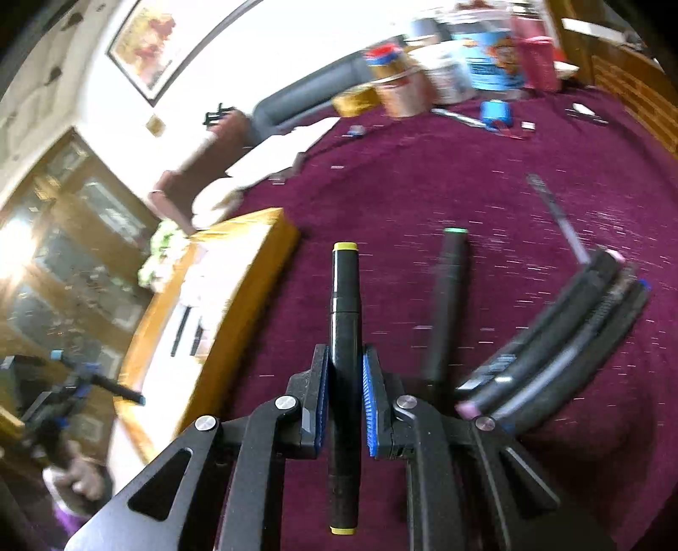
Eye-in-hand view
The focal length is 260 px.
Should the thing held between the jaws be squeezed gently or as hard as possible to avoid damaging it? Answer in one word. Gently
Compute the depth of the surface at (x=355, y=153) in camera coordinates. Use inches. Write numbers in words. fourteen inches
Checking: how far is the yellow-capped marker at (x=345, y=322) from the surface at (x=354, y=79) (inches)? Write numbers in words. sixty inches
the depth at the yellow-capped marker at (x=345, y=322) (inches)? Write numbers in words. five inches
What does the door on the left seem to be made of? Wood with glass panes
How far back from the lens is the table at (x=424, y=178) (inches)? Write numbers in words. ten inches
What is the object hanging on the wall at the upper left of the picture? It is a framed picture with a reddish and yellow design.
